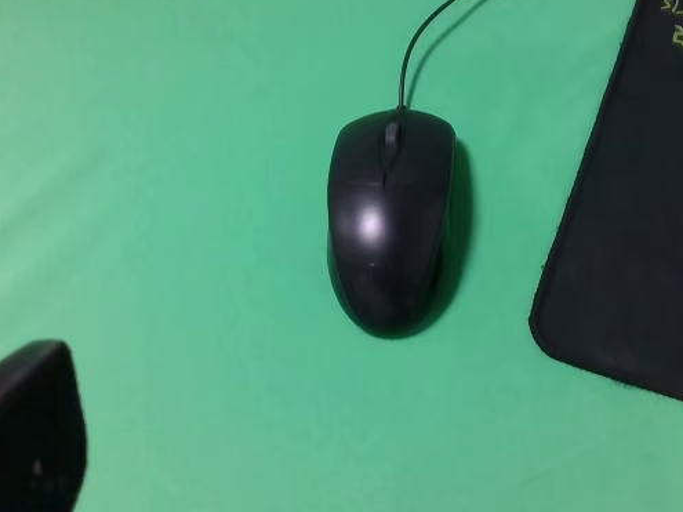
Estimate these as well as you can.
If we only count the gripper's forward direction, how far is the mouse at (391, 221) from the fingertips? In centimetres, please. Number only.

22.1

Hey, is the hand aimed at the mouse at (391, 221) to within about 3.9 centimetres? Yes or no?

No.

